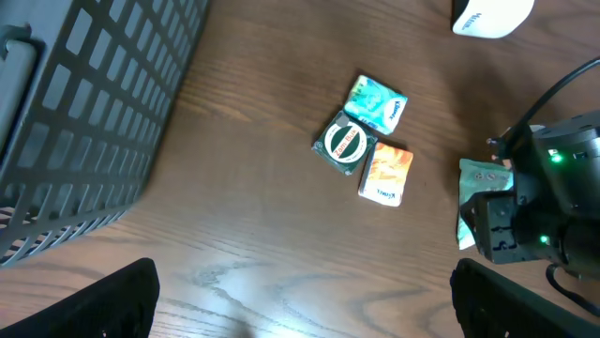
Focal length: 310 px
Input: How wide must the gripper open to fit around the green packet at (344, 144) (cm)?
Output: about 6.4 centimeters
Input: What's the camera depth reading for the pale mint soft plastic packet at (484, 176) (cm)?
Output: about 42.7 centimeters
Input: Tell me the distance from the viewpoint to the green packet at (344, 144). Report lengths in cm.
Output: about 40.0 centimeters
